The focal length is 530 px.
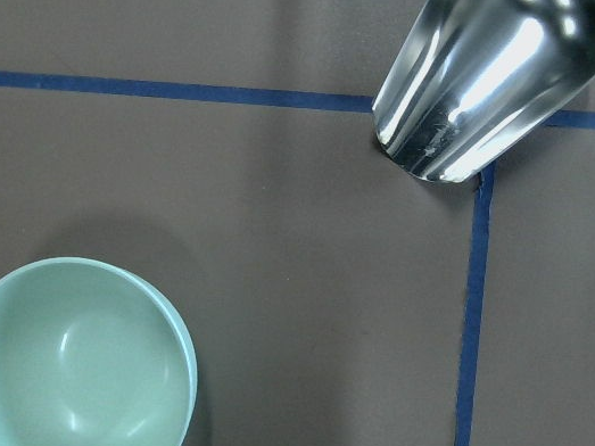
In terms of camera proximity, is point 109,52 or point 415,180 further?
point 109,52

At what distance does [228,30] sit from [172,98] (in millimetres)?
56

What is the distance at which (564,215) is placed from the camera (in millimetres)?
305

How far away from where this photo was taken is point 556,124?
306 millimetres

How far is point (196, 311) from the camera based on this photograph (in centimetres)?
33.6

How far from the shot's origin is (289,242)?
0.327 metres

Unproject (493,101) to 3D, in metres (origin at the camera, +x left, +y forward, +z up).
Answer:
(-0.109, 0.290, 0.068)

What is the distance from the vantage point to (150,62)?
0.341 meters

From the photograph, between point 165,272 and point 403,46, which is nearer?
point 403,46

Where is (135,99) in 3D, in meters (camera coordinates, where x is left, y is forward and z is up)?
(0.103, 0.341, 0.079)

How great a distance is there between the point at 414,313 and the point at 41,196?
25.1 cm

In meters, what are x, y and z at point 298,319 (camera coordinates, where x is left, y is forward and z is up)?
(-0.001, 0.325, -0.059)

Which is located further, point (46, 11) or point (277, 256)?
point (46, 11)

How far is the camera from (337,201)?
32.3 cm

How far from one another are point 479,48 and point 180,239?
8.34 inches

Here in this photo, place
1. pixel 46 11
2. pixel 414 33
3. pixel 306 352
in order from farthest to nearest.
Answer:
pixel 46 11 > pixel 306 352 > pixel 414 33

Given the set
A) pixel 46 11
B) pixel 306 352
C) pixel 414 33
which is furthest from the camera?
pixel 46 11

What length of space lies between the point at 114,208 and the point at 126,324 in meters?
0.074

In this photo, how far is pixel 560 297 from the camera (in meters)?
0.304

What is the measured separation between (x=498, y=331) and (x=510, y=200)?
78mm

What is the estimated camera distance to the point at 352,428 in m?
0.319

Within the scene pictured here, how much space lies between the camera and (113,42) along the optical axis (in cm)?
34.4

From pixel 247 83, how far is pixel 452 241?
0.160m
